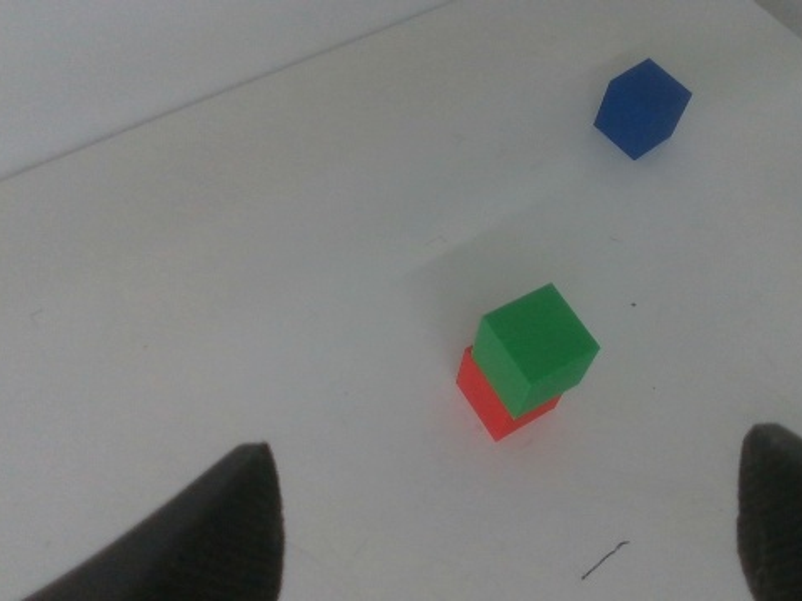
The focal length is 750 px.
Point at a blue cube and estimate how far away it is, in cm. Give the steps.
Pixel: (640, 109)
Edges: (612, 140), (669, 75)
Apparent size = sqrt((669 - 612)^2 + (140 - 75)^2) = 86 px
Physical size: about 7.1 cm
Depth = focal length * physical size / apparent size = 750 * 7.1 / 86 = 61.9 cm
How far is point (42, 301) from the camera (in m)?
0.512
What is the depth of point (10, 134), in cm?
53.9
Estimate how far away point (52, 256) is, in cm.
53.1
